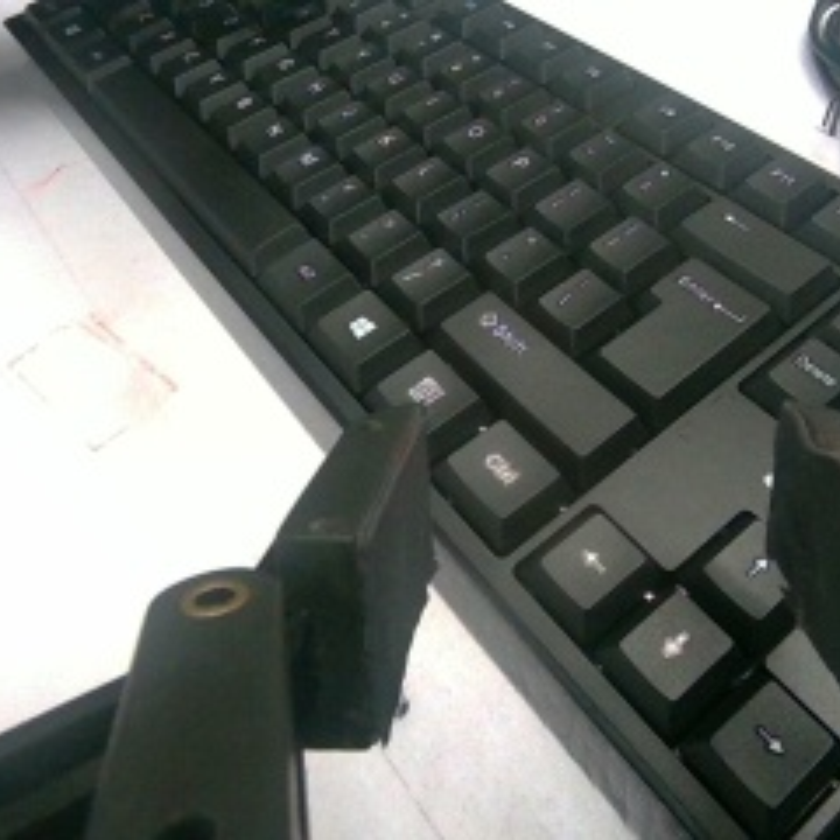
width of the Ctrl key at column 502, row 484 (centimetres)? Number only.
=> 1.6
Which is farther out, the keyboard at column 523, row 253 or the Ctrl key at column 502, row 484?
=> keyboard
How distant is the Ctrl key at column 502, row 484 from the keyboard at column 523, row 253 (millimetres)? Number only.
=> 58
